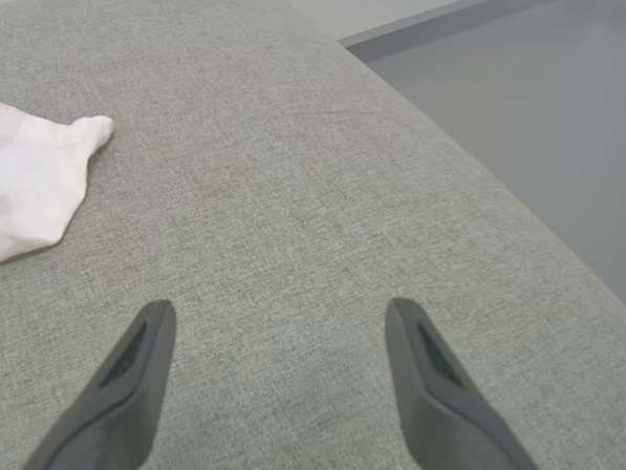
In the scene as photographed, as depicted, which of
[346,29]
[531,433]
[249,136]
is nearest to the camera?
[531,433]

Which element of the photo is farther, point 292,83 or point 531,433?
point 292,83

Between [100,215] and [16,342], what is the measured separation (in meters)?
0.063

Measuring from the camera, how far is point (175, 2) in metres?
0.352

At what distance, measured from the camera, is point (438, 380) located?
8.5cm

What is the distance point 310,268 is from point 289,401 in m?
0.055

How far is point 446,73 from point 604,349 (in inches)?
34.52

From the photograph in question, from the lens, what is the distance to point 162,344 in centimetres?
8.9

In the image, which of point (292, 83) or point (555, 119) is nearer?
point (292, 83)

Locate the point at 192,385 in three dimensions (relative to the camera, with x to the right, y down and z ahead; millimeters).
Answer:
(-41, 52, 175)

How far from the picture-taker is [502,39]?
1051 mm

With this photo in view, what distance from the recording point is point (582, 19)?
3.562 feet

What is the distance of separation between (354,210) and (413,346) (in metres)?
0.142

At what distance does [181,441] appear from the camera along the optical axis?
0.164m

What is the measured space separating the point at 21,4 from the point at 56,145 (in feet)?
0.649

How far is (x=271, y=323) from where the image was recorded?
190mm

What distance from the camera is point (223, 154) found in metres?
0.246

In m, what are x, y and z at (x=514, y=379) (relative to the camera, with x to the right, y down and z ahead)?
(0.069, 0.050, 0.185)

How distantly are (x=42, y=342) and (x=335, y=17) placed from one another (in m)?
0.752

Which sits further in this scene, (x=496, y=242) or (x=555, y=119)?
(x=555, y=119)

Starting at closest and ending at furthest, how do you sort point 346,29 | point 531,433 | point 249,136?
point 531,433, point 249,136, point 346,29

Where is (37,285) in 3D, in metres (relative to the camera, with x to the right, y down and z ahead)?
(-0.107, 0.020, 0.192)

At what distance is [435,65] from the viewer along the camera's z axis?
100.6cm
